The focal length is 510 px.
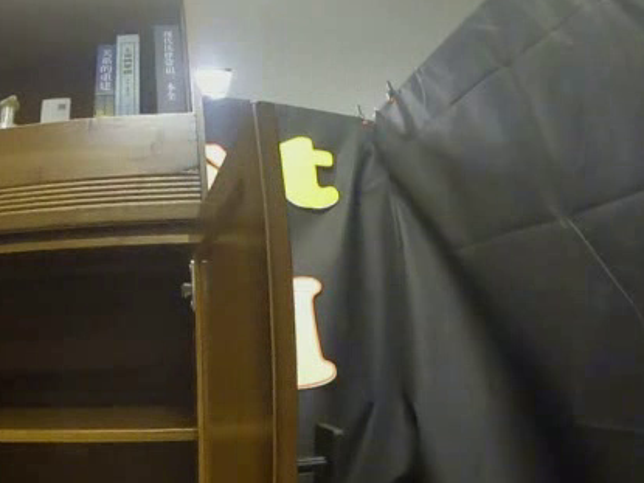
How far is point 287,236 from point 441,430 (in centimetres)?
101.9

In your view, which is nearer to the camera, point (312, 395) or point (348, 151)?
point (312, 395)

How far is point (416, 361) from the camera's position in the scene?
48.37 inches

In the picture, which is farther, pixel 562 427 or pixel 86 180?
pixel 562 427

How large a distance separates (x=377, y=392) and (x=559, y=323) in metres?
0.658

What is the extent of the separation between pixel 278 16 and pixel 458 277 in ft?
4.757

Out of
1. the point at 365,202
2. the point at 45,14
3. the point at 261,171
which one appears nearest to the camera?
the point at 261,171

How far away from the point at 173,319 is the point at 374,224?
89.5 cm

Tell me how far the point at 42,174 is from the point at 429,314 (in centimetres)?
100.3

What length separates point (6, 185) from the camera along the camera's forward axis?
0.456m

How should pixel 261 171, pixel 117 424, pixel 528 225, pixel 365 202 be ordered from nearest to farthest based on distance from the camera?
1. pixel 261 171
2. pixel 117 424
3. pixel 528 225
4. pixel 365 202

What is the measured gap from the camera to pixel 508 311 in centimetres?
99.2

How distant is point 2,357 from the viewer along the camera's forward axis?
711 millimetres

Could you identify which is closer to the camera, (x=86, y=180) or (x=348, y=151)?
(x=86, y=180)

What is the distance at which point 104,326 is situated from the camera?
2.536 feet

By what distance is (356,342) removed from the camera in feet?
4.579

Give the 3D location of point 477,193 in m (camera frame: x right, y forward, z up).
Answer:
(0.368, 1.141, 0.142)

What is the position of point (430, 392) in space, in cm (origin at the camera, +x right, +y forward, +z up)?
(28.0, 115.2, -39.2)

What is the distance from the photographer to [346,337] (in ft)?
4.557

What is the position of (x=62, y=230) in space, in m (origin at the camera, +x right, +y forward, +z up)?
(-0.258, 0.458, 0.022)

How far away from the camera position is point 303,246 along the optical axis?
1467 mm

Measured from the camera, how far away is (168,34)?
748 mm

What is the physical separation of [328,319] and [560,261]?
71.5 centimetres
